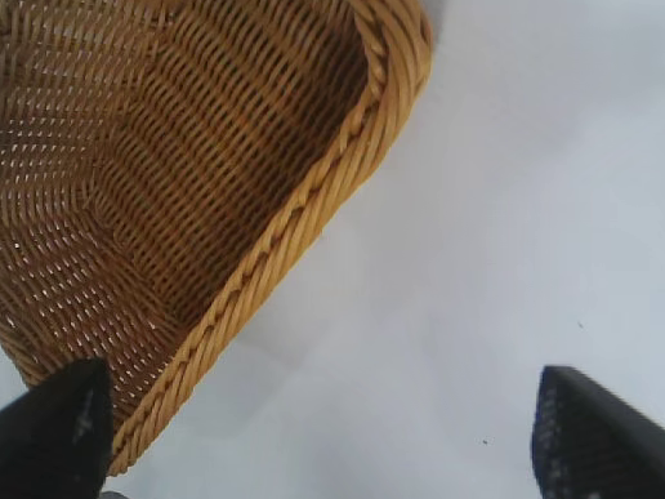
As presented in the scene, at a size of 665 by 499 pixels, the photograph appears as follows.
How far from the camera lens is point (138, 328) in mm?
358

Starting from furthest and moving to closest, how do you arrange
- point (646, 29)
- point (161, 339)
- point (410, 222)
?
point (161, 339) → point (410, 222) → point (646, 29)

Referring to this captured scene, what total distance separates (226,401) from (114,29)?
20.0cm

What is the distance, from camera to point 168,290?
365mm

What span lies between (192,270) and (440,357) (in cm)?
14.2

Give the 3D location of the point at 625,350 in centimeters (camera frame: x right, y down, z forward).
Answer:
(10.8, 3.7, 24.7)

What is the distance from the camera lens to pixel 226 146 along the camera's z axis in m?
0.322

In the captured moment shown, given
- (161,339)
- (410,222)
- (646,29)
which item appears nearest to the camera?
(646,29)

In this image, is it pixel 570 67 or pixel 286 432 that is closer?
pixel 570 67

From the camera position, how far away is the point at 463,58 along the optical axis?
25.6 centimetres

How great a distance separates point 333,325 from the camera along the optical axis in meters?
0.315

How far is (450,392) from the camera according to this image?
28.9 centimetres

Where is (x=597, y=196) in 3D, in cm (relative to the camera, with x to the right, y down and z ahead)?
(9.5, -1.9, 24.1)

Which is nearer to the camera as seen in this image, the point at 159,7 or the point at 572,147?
the point at 572,147

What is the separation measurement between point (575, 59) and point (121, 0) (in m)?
0.201

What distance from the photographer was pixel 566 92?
0.239 m

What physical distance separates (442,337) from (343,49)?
0.129 m

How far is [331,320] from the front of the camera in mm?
315

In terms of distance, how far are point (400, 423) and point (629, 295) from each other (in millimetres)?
118

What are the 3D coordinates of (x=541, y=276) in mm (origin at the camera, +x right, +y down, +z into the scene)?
(81, 10, 257)

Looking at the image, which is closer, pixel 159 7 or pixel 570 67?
pixel 570 67

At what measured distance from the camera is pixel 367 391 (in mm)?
312

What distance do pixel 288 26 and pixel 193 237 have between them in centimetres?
12.1
